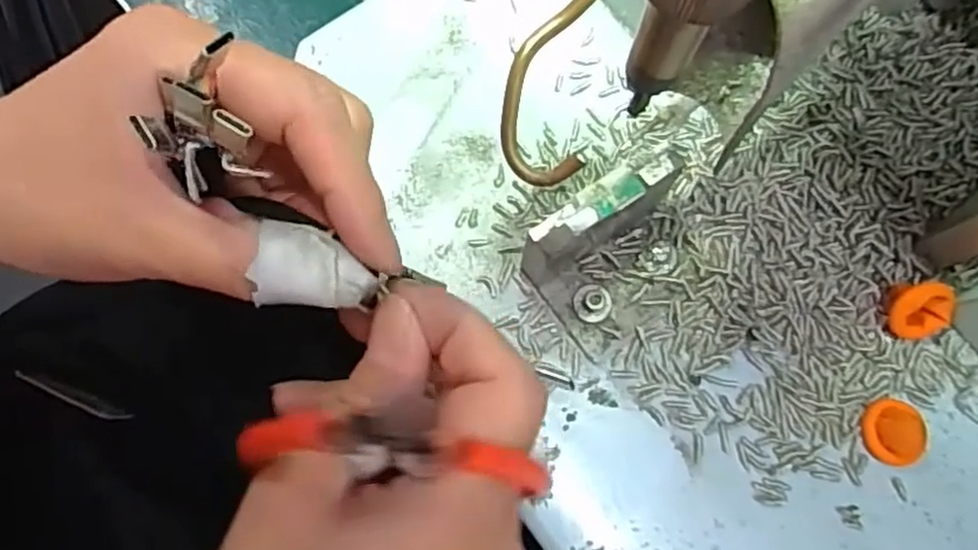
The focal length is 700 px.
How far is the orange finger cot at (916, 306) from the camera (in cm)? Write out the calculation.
Endpoints: (885, 308), (955, 308)
Real span ≈ 2.3 cm
Span in pixels = 955 - 885 = 70 px
Depth = focal length · real span / span in pixels = 700 · 2.3 / 70 = 23.0 cm
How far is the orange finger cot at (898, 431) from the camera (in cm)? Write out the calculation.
Endpoints: (894, 398), (894, 466)
Real span ≈ 2.1 cm
Span in pixels = 466 - 398 = 68 px
Depth = focal length · real span / span in pixels = 700 · 2.1 / 68 = 21.6 cm
